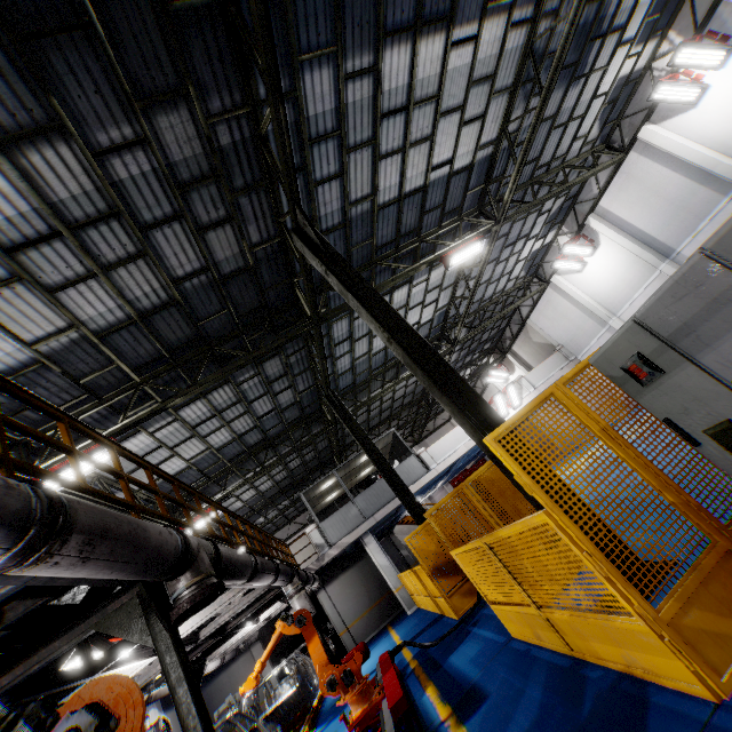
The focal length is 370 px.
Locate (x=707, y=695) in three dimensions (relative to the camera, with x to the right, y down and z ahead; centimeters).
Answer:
(236, 228, 253)

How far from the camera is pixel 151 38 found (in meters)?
5.24

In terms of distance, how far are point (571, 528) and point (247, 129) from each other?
7.96 metres

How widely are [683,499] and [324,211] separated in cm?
883

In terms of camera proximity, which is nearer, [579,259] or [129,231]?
[129,231]

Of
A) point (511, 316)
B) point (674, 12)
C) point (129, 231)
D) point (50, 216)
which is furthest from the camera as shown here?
point (511, 316)

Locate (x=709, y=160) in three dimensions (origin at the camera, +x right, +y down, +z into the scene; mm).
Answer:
(12296, -7345, 13094)

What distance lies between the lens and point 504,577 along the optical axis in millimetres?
4820

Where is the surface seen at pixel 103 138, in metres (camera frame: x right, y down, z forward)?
(-4.09, -3.54, 5.71)

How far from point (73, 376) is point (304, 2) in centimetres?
870

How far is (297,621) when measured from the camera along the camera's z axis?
23.9 ft

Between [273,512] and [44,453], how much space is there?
60.3ft

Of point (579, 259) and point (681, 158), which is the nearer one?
point (681, 158)

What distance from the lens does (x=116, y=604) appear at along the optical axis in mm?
4234

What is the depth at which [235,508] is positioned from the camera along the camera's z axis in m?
20.1

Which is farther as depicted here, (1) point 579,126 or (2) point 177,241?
(1) point 579,126

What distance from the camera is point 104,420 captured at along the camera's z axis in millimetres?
9844

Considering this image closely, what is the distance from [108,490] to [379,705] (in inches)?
382

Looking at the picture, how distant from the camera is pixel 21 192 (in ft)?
18.3

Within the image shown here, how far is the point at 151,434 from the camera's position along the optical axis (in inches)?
445

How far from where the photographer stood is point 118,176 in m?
6.17

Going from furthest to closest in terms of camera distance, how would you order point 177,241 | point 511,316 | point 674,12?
point 511,316, point 674,12, point 177,241

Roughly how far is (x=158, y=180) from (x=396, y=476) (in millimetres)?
10478
